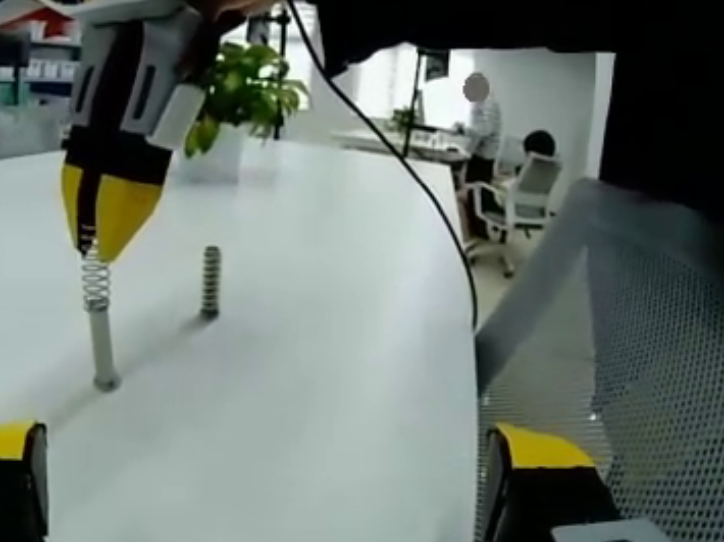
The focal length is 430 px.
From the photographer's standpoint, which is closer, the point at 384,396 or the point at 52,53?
the point at 384,396

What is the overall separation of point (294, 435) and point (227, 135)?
75.5 centimetres

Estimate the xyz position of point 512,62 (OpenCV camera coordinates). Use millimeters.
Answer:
(1930, -2427, 4578)

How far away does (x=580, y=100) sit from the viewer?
4444mm

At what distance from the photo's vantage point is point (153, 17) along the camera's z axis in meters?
0.16

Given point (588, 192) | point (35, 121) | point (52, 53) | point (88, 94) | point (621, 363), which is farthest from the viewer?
point (52, 53)

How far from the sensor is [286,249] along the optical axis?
0.53 m

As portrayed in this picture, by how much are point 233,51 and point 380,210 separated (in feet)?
1.42

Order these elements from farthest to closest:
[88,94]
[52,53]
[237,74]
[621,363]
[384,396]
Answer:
[52,53] → [237,74] → [384,396] → [621,363] → [88,94]

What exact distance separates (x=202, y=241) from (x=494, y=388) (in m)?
0.37

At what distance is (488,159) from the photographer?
3537 millimetres

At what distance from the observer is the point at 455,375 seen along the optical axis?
313 mm

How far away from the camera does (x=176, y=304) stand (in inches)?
13.58

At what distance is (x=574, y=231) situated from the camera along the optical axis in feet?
1.07

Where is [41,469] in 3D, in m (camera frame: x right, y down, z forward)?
(-0.072, 0.050, 0.074)

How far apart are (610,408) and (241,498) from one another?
0.665ft

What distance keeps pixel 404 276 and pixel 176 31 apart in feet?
1.26

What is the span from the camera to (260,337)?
0.32 m

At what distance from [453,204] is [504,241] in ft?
9.64

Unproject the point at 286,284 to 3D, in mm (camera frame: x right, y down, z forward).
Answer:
(-75, 14, 427)

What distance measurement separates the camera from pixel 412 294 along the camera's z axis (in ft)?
1.48

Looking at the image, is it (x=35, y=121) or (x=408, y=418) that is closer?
(x=408, y=418)

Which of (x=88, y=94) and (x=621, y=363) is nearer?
(x=88, y=94)
